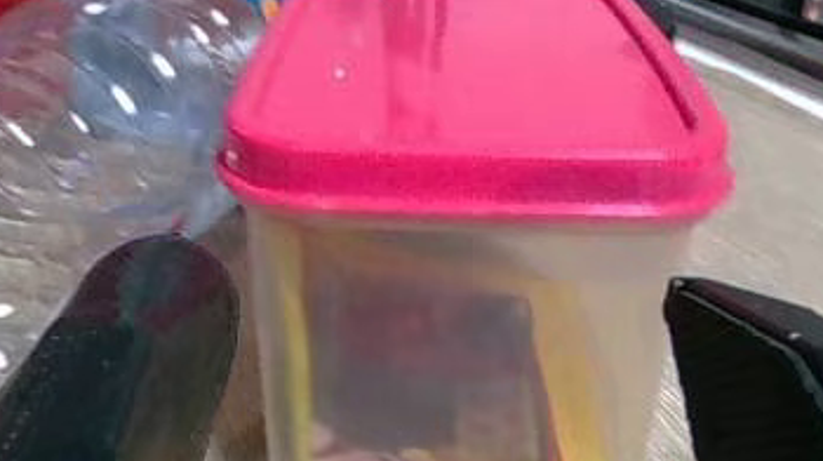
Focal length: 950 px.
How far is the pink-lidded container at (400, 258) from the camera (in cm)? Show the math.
Physical span ≈ 5.8 cm
Opposite edges: (250, 251), (675, 272)
Span in pixels = √((675 − 250)² + (272 − 251)²) = 426 px
Distance = focal length × physical span / span in pixels = 950 × 5.8 / 426 = 12.9 cm
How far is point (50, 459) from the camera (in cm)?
6.3
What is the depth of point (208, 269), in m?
0.099
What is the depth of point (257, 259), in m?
0.133
